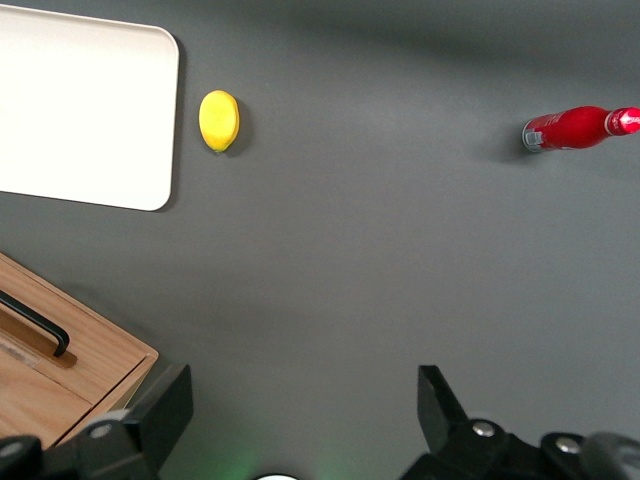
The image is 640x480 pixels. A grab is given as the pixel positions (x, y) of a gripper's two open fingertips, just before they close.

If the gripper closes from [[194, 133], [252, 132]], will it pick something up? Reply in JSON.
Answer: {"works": true}

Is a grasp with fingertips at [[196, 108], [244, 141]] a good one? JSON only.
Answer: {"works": true}

